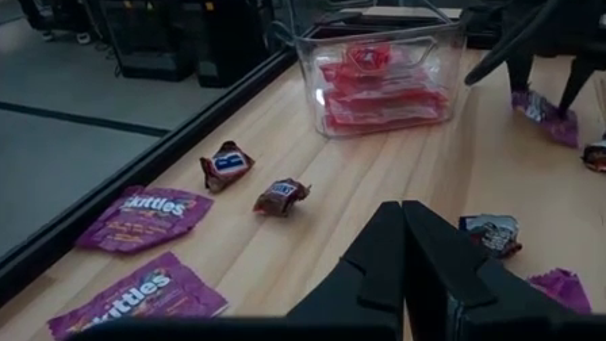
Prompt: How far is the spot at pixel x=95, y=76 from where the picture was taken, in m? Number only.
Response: 3.01

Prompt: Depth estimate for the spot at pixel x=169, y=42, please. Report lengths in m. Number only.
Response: 2.66

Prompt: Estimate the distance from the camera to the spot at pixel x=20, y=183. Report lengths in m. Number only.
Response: 2.03

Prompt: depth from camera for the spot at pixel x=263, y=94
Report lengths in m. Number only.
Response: 0.54

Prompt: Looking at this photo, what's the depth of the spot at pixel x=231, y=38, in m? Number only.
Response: 2.42

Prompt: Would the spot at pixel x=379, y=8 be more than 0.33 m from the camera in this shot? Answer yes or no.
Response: yes

